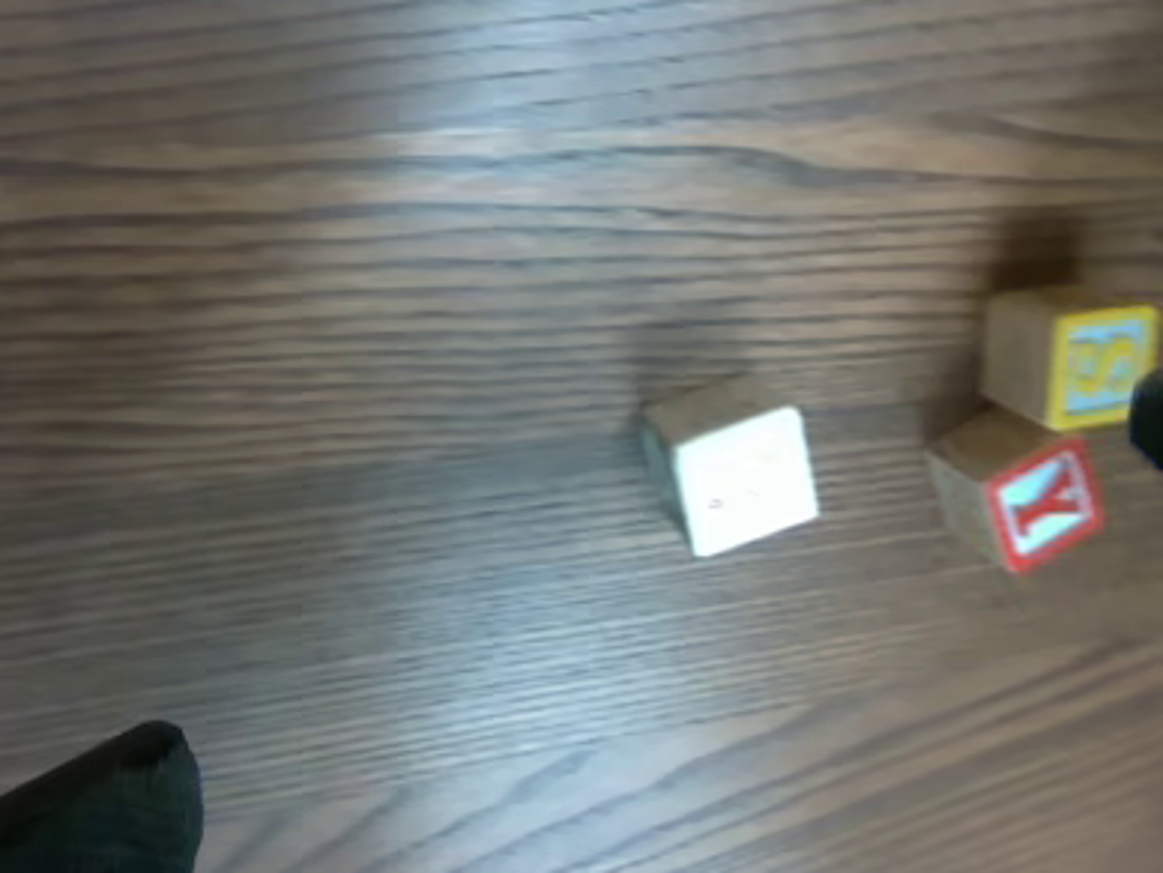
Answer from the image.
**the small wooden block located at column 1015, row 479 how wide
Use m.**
0.043

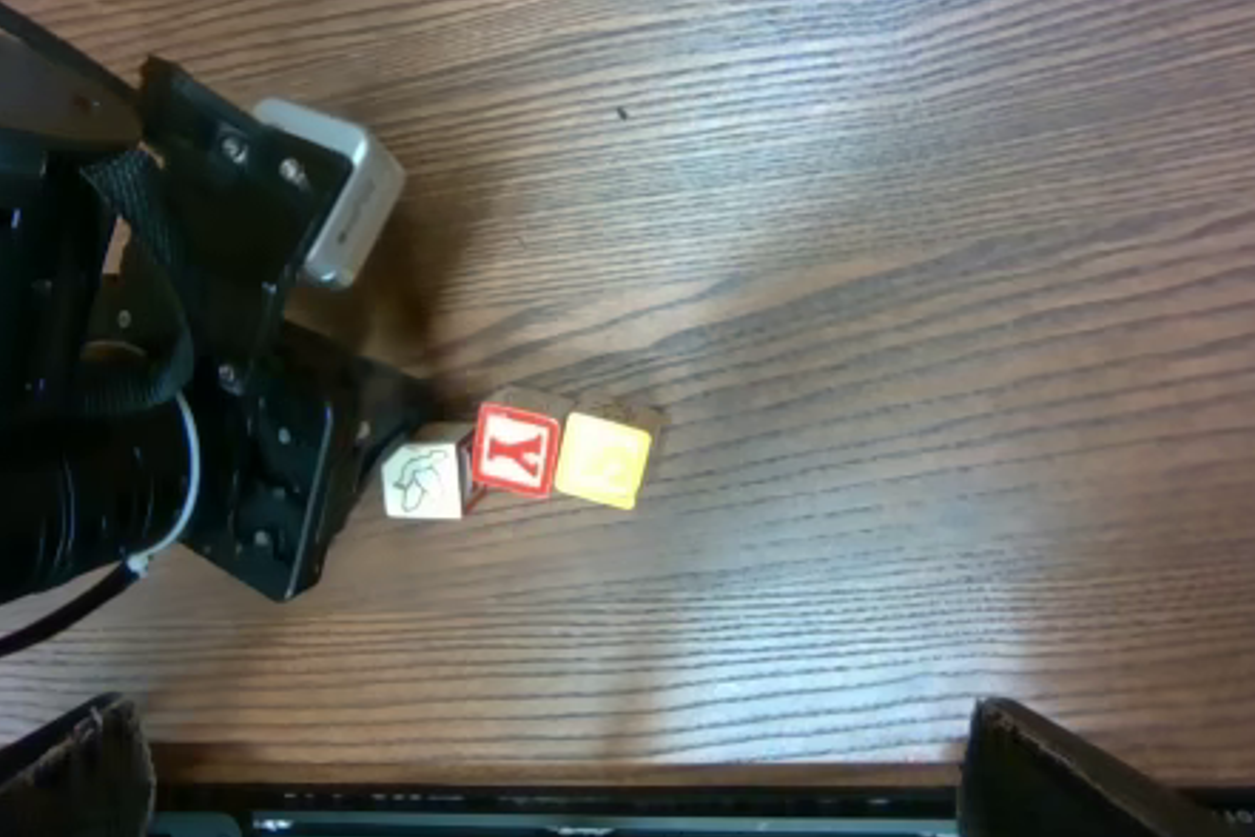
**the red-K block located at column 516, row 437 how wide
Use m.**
0.029

